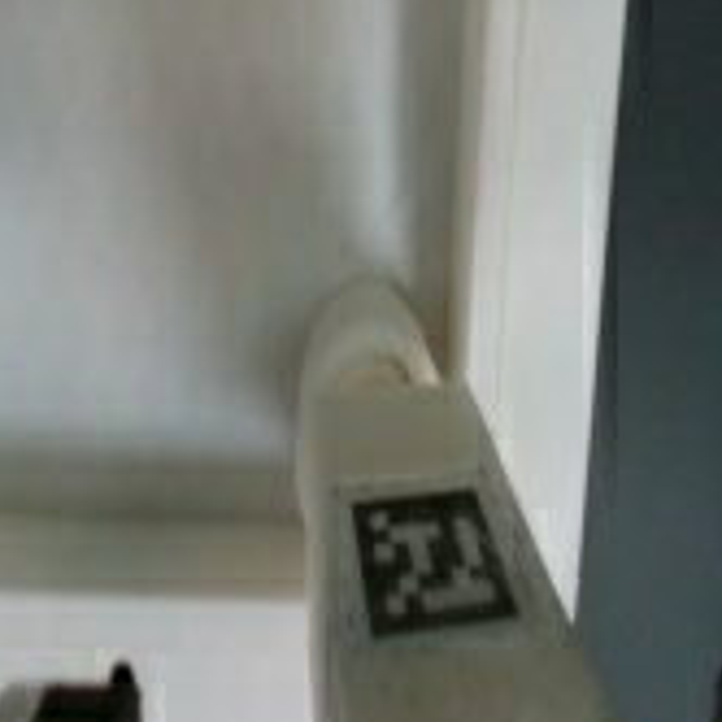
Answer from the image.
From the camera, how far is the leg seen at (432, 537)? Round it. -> 10 cm.
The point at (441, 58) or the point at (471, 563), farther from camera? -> The point at (441, 58).
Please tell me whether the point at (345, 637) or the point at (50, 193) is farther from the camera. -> The point at (50, 193).
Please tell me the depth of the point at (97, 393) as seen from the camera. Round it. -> 16 cm.
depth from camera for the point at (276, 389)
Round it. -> 16 cm.
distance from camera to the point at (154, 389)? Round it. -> 16 cm.
